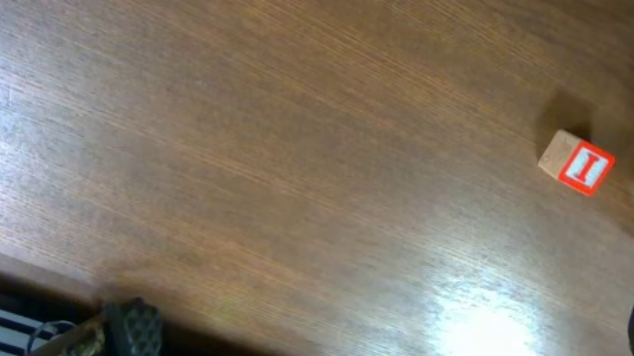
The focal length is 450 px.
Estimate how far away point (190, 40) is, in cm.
27.5
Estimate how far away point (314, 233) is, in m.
0.323
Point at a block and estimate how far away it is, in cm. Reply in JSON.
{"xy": [576, 161], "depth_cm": 29.3}
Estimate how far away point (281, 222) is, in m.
0.318
